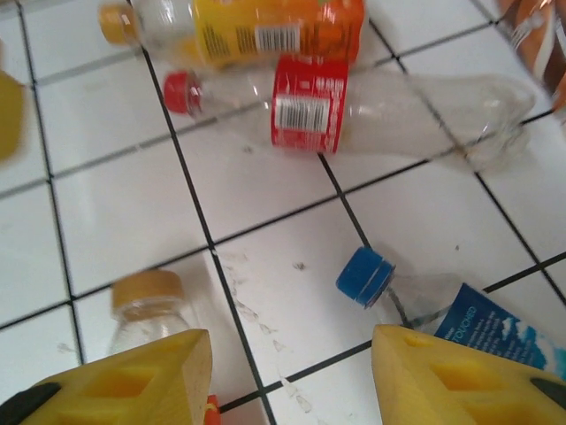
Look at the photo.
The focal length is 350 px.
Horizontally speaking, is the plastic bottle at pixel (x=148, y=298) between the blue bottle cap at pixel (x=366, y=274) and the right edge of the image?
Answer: no
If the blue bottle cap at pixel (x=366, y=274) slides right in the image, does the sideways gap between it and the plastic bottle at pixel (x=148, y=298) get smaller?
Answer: no
